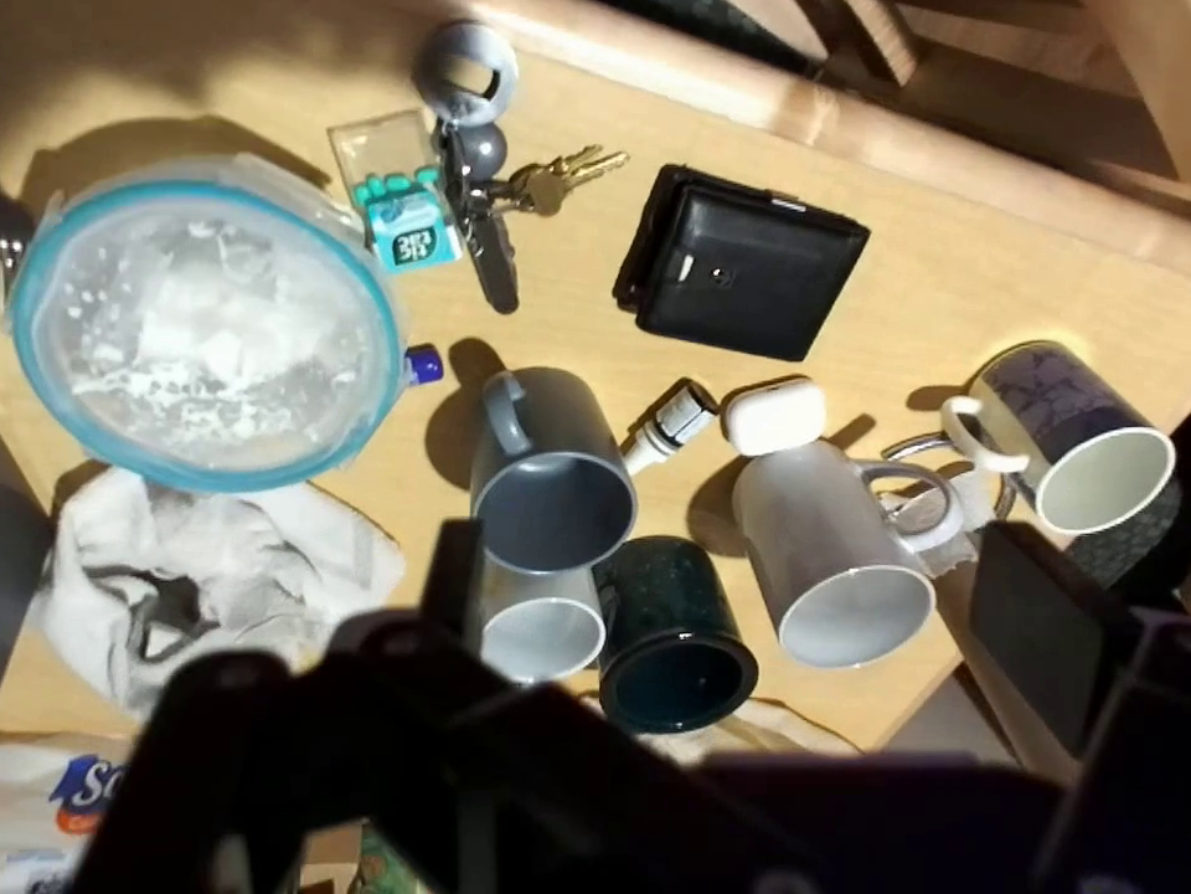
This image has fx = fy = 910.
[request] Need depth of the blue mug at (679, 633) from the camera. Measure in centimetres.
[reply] The depth is 56.2 centimetres.
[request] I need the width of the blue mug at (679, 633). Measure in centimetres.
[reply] About 8.3 centimetres.
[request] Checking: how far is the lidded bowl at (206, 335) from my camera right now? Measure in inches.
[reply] 15.6 inches.
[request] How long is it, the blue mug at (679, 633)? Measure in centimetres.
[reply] It comes to about 13.2 centimetres.
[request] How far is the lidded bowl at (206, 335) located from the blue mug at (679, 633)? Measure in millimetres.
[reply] About 326 millimetres, straight-line.
